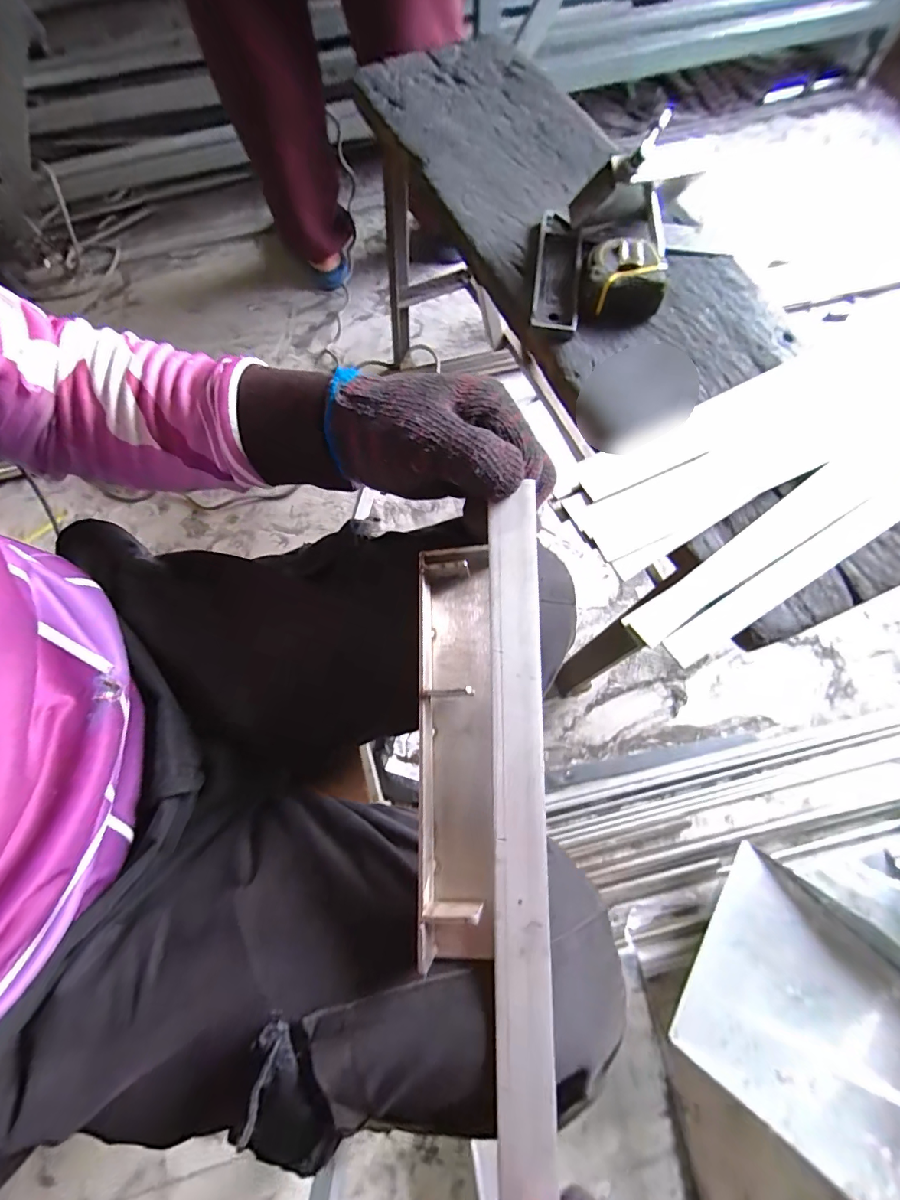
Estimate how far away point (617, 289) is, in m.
0.43
